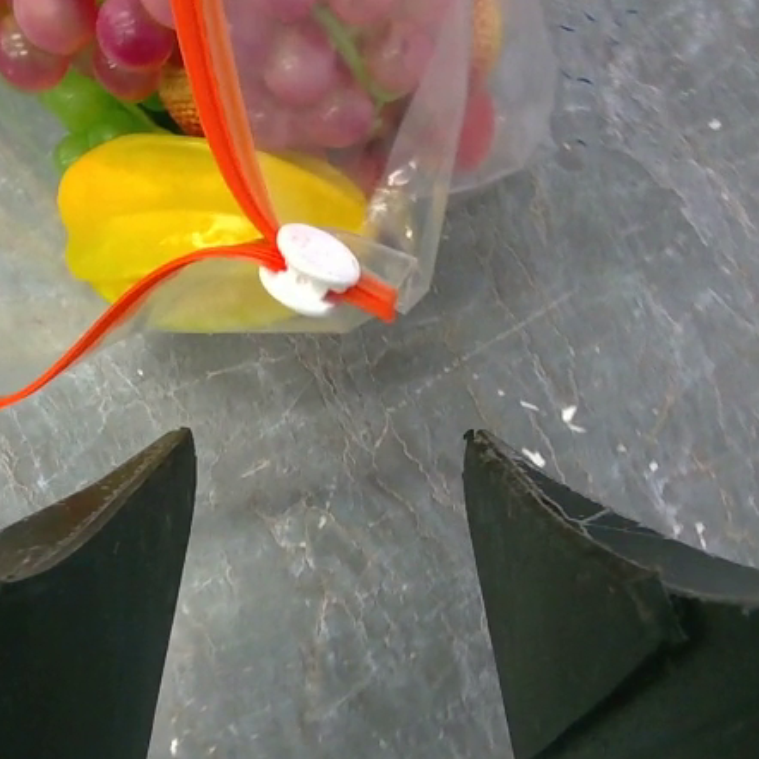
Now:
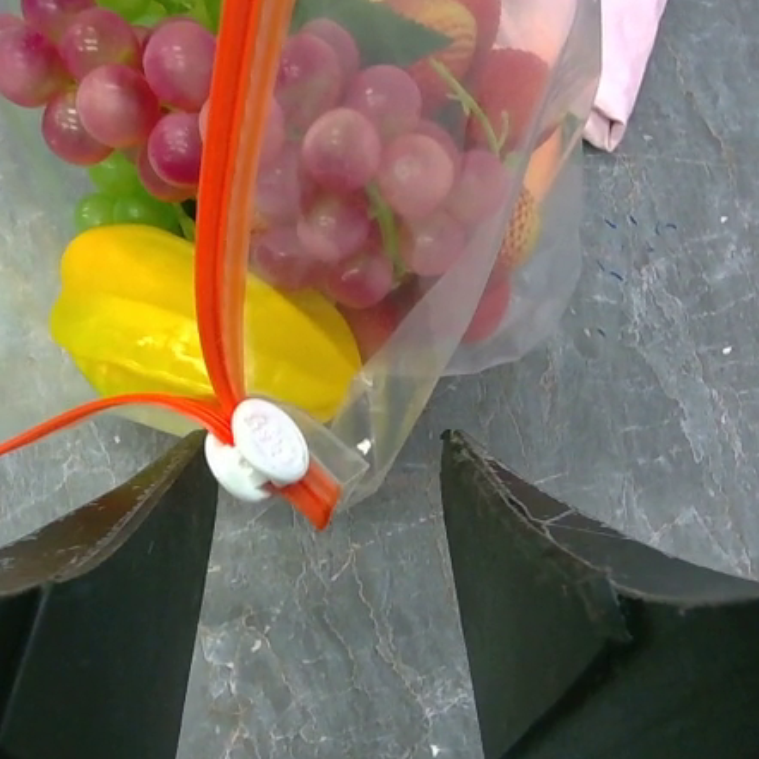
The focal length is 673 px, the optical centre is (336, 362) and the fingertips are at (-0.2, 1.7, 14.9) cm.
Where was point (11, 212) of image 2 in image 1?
out of view
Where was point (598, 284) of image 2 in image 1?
[568, 94]
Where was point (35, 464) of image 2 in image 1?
[73, 414]
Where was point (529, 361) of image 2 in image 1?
[515, 191]
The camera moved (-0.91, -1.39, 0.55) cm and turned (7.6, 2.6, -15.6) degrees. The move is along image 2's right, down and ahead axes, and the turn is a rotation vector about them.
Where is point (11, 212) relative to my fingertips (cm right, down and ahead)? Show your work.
Same point in image 1: out of view, so can't triangulate
Depth by eye ~ 27.5 cm
Right of the camera = (x - centre x) * depth / focal length = (11 - 336) * 27.5 / 673 = -13.3 cm
Down from the camera = (y - centre y) * depth / focal length = (212 - 362) * 27.5 / 673 = -6.1 cm
From the fingertips = (right, down, depth) - fingertips = (-13.3, -6.1, 27.5) - (-0.2, 1.7, 14.9) = (-13.1, -7.8, 12.6) cm
Between the fingers? no
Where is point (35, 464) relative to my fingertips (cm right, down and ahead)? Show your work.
Same point in image 1: (73, 414)
Lens distortion: small
Without the rotation = (73, 414) rotated by (-7.6, -2.6, 15.6) degrees = (17, 426)
Parallax in y = 426 - 464 = -38 px
Pixels from centre = 426 - 362 = 64 px
Depth = (focal length * move down - pixels from centre * move ahead) / parallax = (673 * (-1.39) - 64 * 0.55) / (-38) = (-935.47 - 35.2) / (-38) = -970.67 / (-38) = 25.5 cm
Right of the camera = (x - centre x) * depth / focal length = (35 - 336) * 25.5 / 673 = -11.4 cm
Down from the camera = (y - centre y) * depth / focal length = (464 - 362) * 25.5 / 673 = 3.9 cm
From the fingertips = (right, down, depth) - fingertips = (-11.4, 3.9, 25.5) - (-0.2, 1.7, 14.9) = (-11.2, 2.2, 10.6) cm
Between the fingers? no
